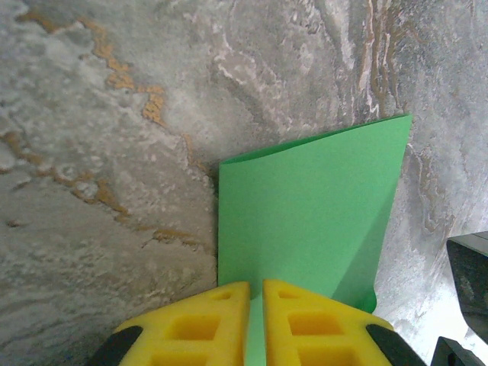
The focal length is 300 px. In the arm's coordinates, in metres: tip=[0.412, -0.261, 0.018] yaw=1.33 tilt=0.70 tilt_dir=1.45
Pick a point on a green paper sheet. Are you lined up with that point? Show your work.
Green paper sheet: pixel (306, 203)
Where the gripper would land, going straight down: (248, 293)
Offset right in the image ≈ 0.024 m
Offset up in the image ≈ 0.023 m
Image right, in the arm's axes = (cos(yaw), sin(yaw)) = (cos(1.33), sin(1.33)) = (0.238, 0.971)
Image up, in the arm's axes = (-sin(yaw), cos(yaw)) = (-0.971, 0.238)
Move = offset right × image right + offset up × image up = 0.024 × (0.238, 0.971) + 0.023 × (-0.971, 0.238) = (-0.017, 0.029) m
Target = tip + move = (0.412, -0.261) + (-0.017, 0.029) = (0.395, -0.232) m
Length of the move = √((-0.017)² + 0.029²) = 0.034 m
Lined up (within 0.02 m)? 0.034 ≥ 0.02, so no
